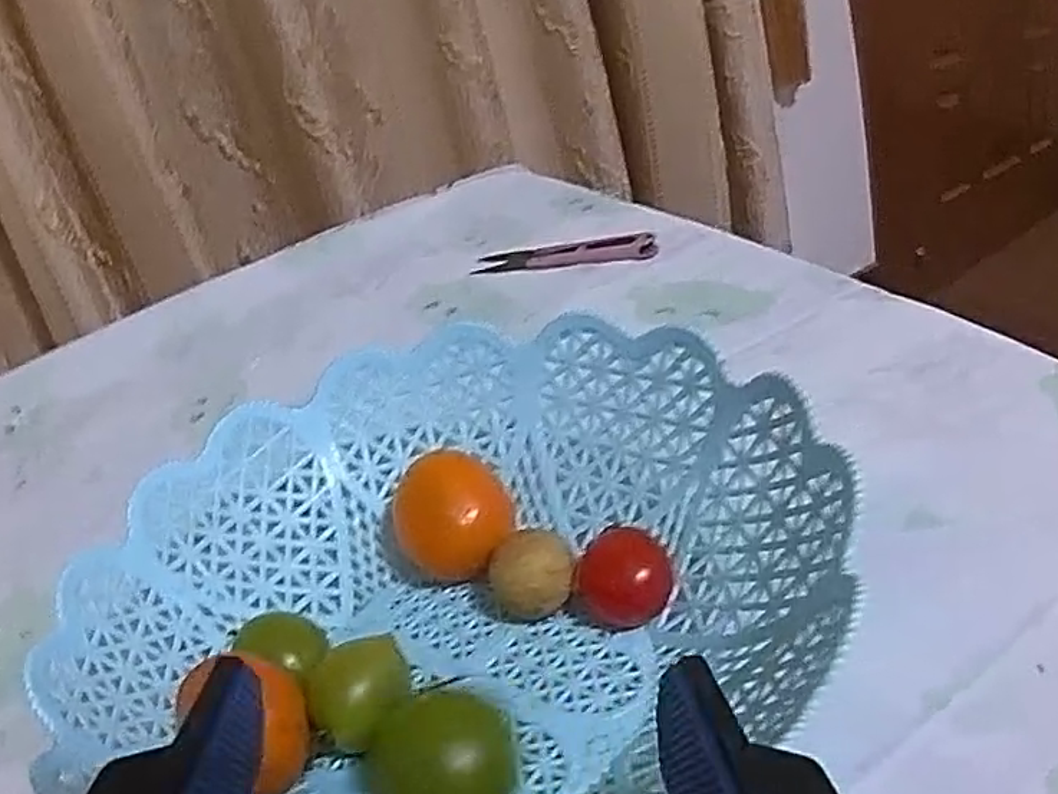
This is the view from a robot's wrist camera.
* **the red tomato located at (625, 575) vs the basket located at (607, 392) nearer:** The red tomato.
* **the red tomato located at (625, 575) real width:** 27 mm.
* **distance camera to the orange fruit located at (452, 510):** 260 mm.
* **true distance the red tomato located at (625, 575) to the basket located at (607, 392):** 67 mm.
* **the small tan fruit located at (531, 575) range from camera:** 238 mm.
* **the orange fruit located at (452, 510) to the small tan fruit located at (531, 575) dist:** 35 mm.
